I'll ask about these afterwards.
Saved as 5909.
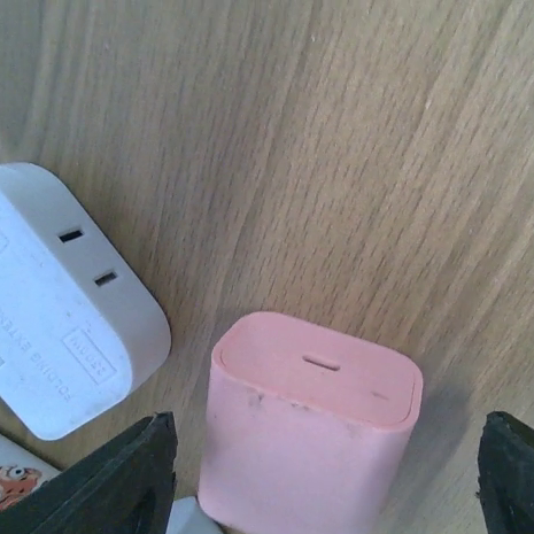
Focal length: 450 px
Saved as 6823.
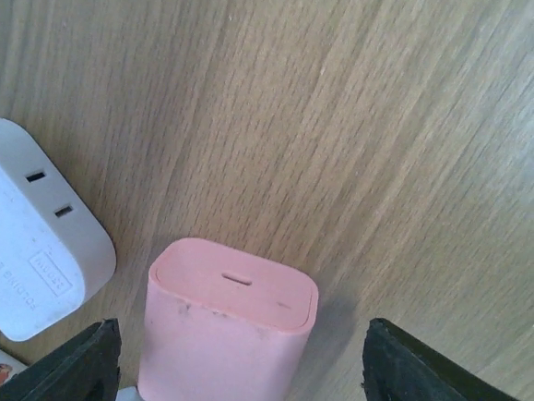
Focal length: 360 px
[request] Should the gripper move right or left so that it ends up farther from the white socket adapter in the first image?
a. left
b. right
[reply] b. right
